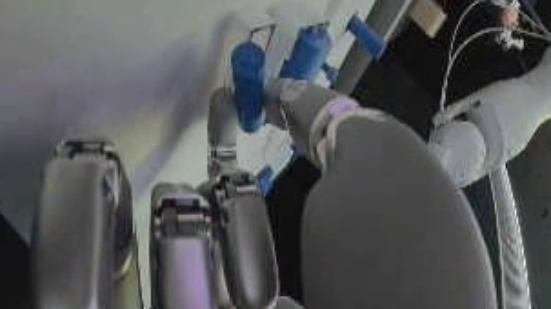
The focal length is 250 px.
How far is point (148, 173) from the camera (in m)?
0.125
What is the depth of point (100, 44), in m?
0.062
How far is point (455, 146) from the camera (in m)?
0.313
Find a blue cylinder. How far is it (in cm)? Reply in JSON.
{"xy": [311, 46], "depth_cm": 13.3}
